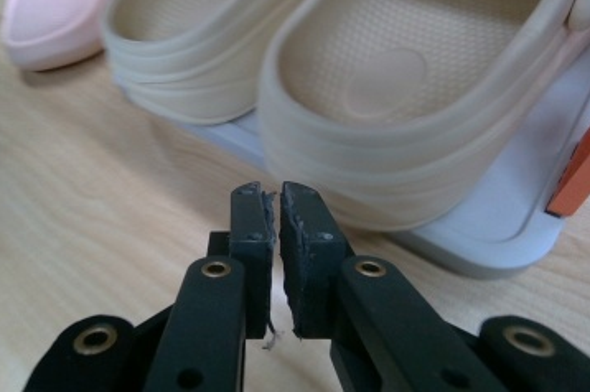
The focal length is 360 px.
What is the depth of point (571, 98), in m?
0.148
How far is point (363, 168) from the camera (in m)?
0.105
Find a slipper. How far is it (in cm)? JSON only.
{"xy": [404, 79], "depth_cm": 13.4}
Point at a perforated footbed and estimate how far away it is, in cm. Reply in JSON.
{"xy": [386, 56], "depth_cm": 14.1}
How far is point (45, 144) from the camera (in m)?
0.224
